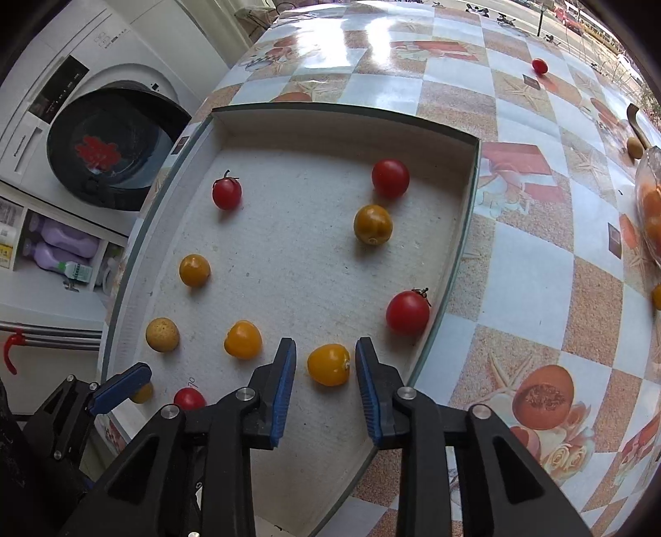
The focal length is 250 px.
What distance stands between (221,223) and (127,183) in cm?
74.5

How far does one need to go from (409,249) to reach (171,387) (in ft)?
0.65

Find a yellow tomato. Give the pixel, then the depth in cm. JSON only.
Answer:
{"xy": [329, 364], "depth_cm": 11.8}

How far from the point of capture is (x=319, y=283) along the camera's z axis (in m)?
0.15

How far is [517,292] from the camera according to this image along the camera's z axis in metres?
0.12

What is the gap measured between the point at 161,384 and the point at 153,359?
0.073ft

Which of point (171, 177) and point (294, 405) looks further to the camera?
point (171, 177)

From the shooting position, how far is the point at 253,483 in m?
0.13

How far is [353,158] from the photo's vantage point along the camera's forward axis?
0.16 m

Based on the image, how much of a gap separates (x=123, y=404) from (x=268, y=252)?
0.21 m

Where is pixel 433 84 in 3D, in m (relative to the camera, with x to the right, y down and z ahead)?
(0.095, -0.172, 0.155)

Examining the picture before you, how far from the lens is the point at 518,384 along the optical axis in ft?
0.34

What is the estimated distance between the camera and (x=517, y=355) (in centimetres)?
10.9

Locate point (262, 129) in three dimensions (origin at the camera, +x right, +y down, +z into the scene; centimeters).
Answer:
(-5.0, -12.5, 17.6)

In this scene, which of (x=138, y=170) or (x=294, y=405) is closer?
(x=294, y=405)

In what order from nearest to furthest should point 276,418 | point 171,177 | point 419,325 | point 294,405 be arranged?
point 276,418 < point 419,325 < point 294,405 < point 171,177

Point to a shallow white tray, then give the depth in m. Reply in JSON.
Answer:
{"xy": [467, 231], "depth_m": 0.097}

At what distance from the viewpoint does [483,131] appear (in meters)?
0.14

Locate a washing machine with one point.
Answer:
[103, 149]

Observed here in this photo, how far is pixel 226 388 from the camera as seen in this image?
149 millimetres
